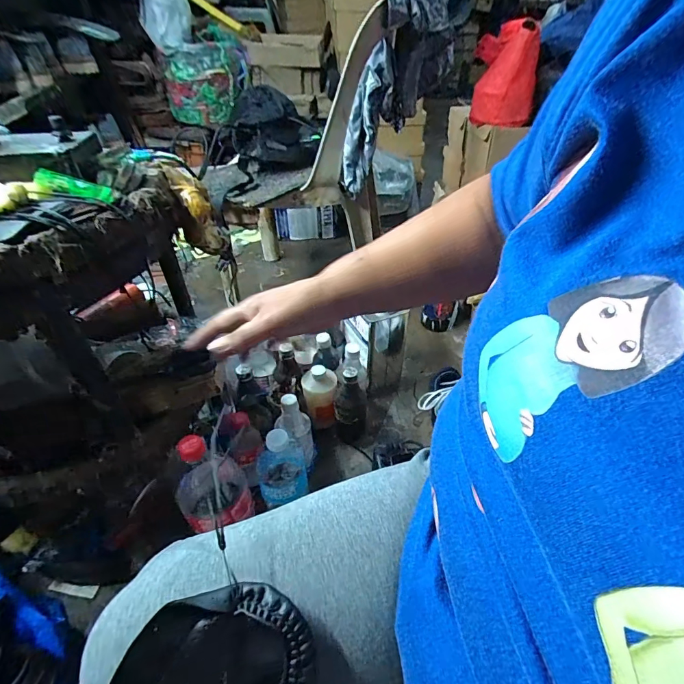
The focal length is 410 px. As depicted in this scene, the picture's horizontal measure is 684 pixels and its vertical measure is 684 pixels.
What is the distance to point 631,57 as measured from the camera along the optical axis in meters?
0.150

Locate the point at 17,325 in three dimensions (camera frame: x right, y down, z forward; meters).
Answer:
(-0.293, -0.013, 0.398)

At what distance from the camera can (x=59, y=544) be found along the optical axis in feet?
2.130

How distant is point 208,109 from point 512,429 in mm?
1811

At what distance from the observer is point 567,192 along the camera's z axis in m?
0.163

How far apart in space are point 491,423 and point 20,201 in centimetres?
46.4

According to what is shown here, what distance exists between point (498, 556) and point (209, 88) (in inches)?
71.53

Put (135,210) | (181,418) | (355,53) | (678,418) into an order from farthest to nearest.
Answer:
(355,53) > (181,418) > (135,210) > (678,418)

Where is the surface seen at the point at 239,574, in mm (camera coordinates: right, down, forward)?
(-67, 155, 268)

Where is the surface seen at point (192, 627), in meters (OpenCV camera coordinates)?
(-0.088, 0.172, 0.243)

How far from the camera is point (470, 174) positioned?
105.5 centimetres

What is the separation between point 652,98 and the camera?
5.92 inches

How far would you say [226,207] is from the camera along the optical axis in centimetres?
88.3

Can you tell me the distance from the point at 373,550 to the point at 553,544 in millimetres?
173

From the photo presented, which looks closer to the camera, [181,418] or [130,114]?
[181,418]

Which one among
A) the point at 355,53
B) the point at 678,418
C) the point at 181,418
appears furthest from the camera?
the point at 355,53

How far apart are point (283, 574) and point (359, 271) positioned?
0.253 m

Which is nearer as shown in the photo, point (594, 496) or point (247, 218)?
point (594, 496)

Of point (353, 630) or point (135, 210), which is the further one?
point (135, 210)

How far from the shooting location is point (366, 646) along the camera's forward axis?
247mm

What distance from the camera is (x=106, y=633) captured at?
10.25 inches

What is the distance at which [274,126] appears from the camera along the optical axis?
0.978 meters

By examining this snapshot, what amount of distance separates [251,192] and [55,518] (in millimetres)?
698
